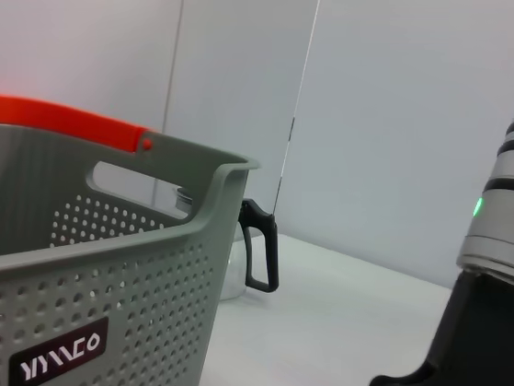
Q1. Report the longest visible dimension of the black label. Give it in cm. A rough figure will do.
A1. 5

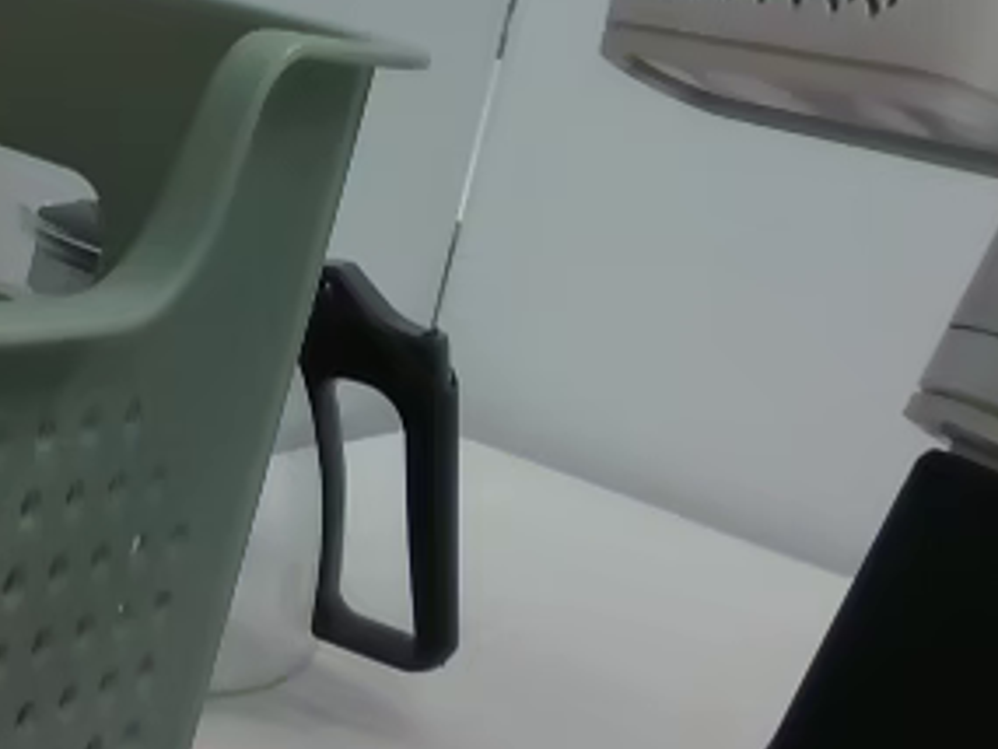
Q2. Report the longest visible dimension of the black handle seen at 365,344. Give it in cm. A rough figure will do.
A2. 10

